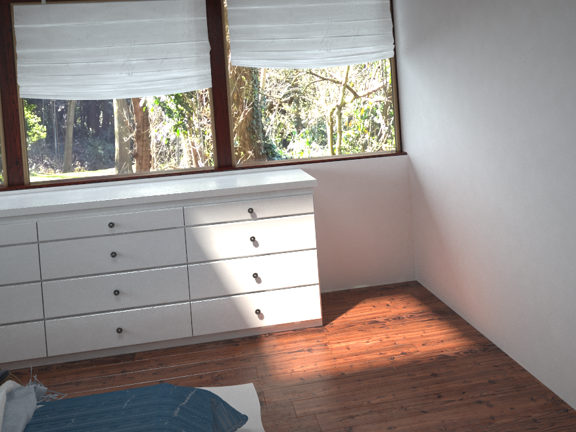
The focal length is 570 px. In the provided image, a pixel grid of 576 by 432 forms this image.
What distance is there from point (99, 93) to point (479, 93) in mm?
2371

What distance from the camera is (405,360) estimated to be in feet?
10.1

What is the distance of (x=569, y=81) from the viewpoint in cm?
217

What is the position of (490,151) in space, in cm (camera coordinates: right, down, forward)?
(103, -32, 289)

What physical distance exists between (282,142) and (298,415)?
192 centimetres

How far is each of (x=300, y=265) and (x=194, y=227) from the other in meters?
0.66

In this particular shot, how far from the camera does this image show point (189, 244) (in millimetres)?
3349

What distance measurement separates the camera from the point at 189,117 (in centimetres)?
391

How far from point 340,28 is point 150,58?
133cm

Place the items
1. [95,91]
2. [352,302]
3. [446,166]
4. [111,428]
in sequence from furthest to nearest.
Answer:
[352,302] > [95,91] > [446,166] > [111,428]

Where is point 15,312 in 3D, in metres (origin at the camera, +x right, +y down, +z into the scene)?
(-1.46, 0.50, 3.28)

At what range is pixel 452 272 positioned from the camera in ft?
11.8

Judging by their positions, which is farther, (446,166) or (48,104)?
(48,104)

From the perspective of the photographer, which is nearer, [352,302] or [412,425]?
[412,425]

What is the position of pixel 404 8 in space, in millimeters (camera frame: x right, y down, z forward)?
(800, -1417, 3757)

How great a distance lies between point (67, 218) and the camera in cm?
323

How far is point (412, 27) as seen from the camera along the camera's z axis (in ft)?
12.0

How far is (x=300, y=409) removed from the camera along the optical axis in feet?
8.96

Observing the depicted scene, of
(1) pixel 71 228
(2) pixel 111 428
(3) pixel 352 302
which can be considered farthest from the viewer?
(3) pixel 352 302

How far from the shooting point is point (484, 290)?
10.5 ft

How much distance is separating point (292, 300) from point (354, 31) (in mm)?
1858

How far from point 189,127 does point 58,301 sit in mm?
1348

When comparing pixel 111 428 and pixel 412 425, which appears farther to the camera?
pixel 412 425
